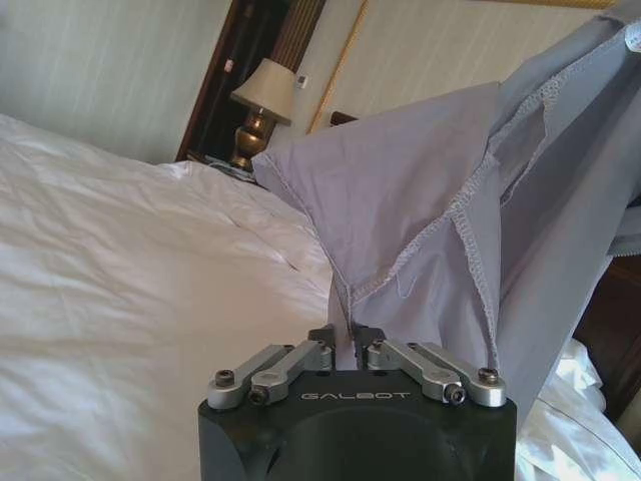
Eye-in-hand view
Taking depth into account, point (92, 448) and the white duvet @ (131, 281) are 0.3 meters apart.
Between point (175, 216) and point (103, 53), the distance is 2.7 meters.
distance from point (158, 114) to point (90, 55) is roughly 0.7 meters
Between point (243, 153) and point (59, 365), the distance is 2.4 meters.
